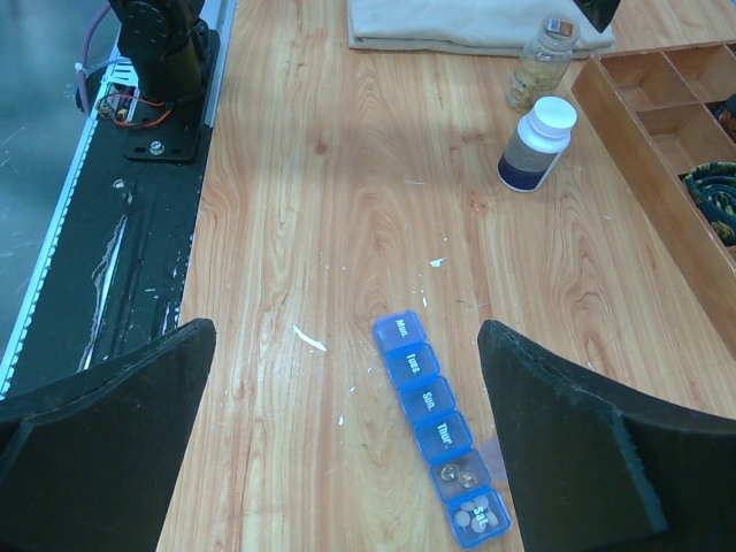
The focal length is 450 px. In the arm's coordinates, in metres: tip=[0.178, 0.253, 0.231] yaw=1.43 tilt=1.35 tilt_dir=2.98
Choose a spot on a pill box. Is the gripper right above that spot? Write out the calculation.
Pill box: pixel (443, 437)
Where the gripper would land: (327, 430)
Gap right in the image ≈ 0.084 m
Gap up in the image ≈ -0.007 m
Image right, in the arm's axes = (cos(yaw), sin(yaw)) = (cos(1.43), sin(1.43)) = (0.140, 0.990)
Image up, in the arm's axes = (-sin(yaw), cos(yaw)) = (-0.990, 0.140)
Move = gap right × image right + gap up × image up = 0.084 × (0.140, 0.990) + (-0.007) × (-0.990, 0.140) = (0.019, 0.082) m
New position = tip + move = (0.178, 0.253) + (0.019, 0.082) = (0.197, 0.335) m
Length of the move = √(0.019² + 0.082²) = 0.084 m
Lined up (within 0.02 m)? 0.084 ≥ 0.02, so no
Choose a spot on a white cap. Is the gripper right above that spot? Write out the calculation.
White cap: pixel (553, 115)
Where the gripper would land: (327, 430)
Gap right in the image ≈ 0.187 m
Gap up in the image ≈ 0.254 m
Image right, in the arm's axes = (cos(yaw), sin(yaw)) = (cos(1.43), sin(1.43)) = (0.140, 0.990)
Image up, in the arm's axes = (-sin(yaw), cos(yaw)) = (-0.990, 0.140)
Move = gap right × image right + gap up × image up = 0.187 × (0.140, 0.990) + 0.254 × (-0.990, 0.140) = (-0.225, 0.221) m
New position = tip + move = (0.178, 0.253) + (-0.225, 0.221) = (-0.047, 0.474) m
Length of the move = √((-0.225)² + 0.221²) = 0.315 m
Lined up (within 0.02 m)? 0.315 ≥ 0.02, so no
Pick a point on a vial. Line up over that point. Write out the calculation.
Vial: pixel (541, 140)
Where the gripper would land: (327, 430)
Gap right in the image ≈ 0.183 m
Gap up in the image ≈ 0.242 m
Image right, in the arm's axes = (cos(yaw), sin(yaw)) = (cos(1.43), sin(1.43)) = (0.140, 0.990)
Image up, in the arm's axes = (-sin(yaw), cos(yaw)) = (-0.990, 0.140)
Move = gap right × image right + gap up × image up = 0.183 × (0.140, 0.990) + 0.242 × (-0.990, 0.140) = (-0.214, 0.215) m
New position = tip + move = (0.178, 0.253) + (-0.214, 0.215) = (-0.036, 0.468) m
Length of the move = √((-0.214)² + 0.215²) = 0.303 m
Lined up to begin with (within 0.02 m)? 0.303 ≥ 0.02, so no
